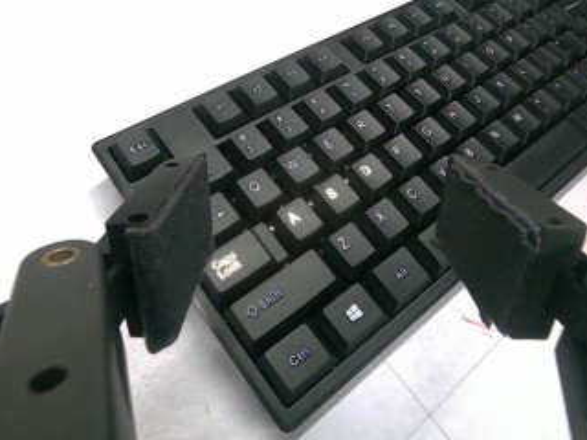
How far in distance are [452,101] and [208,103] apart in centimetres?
11.6

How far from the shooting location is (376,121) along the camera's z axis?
17.4cm

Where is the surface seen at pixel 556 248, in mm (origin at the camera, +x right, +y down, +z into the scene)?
(45, 5, 66)

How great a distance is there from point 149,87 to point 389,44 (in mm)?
121

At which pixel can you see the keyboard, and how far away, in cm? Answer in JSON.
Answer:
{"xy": [351, 184], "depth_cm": 16.3}

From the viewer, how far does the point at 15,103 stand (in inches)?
7.03

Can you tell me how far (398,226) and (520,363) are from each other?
0.071m

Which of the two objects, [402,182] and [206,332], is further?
[402,182]

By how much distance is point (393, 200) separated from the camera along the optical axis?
0.532 ft

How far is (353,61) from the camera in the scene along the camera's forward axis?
194 millimetres

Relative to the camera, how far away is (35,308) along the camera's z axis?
6.2 centimetres

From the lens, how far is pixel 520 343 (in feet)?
0.508

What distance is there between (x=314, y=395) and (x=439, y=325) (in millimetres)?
61

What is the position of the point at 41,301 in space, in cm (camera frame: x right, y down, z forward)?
(-4.0, 1.3, 6.4)

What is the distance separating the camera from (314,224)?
0.147m

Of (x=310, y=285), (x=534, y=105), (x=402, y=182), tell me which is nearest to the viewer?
(x=310, y=285)

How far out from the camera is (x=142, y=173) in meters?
0.152

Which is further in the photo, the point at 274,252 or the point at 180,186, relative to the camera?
the point at 274,252
